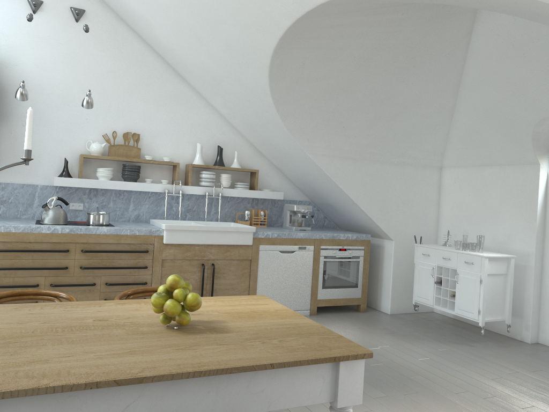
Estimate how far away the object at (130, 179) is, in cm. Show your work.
Opposite edges: (121, 177), (139, 177)
True size ≈ 20.5 cm
Size in pixels = 139 − 121 = 18 px
Focal length ≈ 480 px
Depth = focal length × true size / size in pixels = 480 × 20.5 / 18 = 546.7 cm
